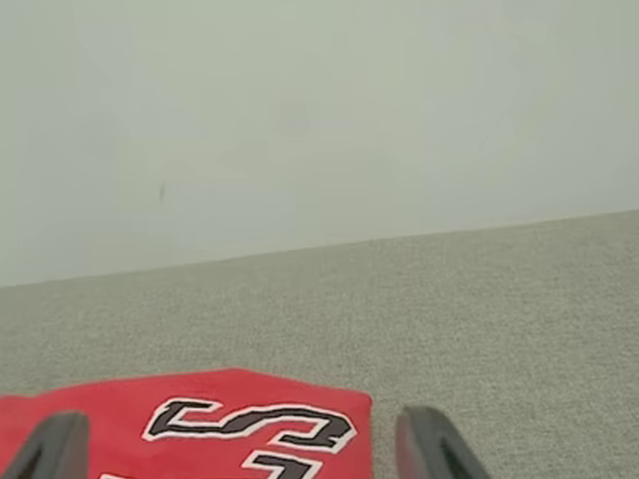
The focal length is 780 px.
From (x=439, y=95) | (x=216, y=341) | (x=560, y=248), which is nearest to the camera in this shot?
(x=216, y=341)

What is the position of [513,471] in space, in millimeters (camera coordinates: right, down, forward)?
(66, 78, 257)

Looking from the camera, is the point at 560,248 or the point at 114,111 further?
the point at 114,111

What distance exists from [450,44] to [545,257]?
0.832 ft

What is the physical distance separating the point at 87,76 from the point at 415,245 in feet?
1.044

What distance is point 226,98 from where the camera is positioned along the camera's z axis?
642mm

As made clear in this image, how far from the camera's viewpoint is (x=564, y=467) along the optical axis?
0.840 feet

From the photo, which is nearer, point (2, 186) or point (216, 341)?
point (216, 341)

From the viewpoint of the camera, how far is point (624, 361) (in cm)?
31.4

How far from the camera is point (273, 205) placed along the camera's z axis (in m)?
0.669

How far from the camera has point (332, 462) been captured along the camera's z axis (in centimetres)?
23.3

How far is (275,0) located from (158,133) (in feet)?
0.439

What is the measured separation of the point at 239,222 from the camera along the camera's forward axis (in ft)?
2.210

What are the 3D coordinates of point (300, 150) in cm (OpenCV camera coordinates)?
(-1.7, -6.9, 65.3)

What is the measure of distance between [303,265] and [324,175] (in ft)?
0.704

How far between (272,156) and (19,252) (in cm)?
24.0

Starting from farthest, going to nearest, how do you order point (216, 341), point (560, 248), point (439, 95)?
point (439, 95), point (560, 248), point (216, 341)

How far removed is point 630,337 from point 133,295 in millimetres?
260

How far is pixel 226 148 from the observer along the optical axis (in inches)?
25.75

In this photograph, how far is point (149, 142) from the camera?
2.142ft

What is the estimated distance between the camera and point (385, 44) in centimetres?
62.7

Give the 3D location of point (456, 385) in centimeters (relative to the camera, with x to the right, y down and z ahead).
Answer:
(5.4, 5.7, 30.7)

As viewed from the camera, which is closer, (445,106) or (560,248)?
(560,248)
